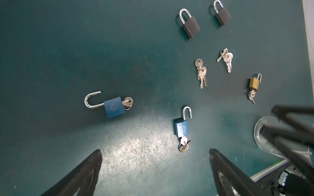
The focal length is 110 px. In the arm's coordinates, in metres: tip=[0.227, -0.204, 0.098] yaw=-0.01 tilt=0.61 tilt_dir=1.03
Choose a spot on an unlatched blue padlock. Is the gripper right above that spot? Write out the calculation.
Unlatched blue padlock: at (182, 127)
Spot straight below the gripper: (135, 130)
Gap right in the image ≈ 0.083 m
Gap up in the image ≈ -0.001 m
Image right, in the arm's axes = (cos(yaw), sin(yaw)) = (cos(-0.01), sin(-0.01)) = (1.000, -0.010)
Image up, in the arm's axes = (-sin(yaw), cos(yaw)) = (0.010, 1.000)
Move = gap right × image right + gap up × image up = 0.083 × (1.000, -0.010) + (-0.001) × (0.010, 1.000) = (0.083, -0.002) m
New position = tip + move = (0.227, -0.204) + (0.083, -0.002) = (0.310, -0.206) m
Length of the move = √(0.083² + (-0.002)²) = 0.083 m
Lined up (within 0.02 m)? 0.083 ≥ 0.02, so no
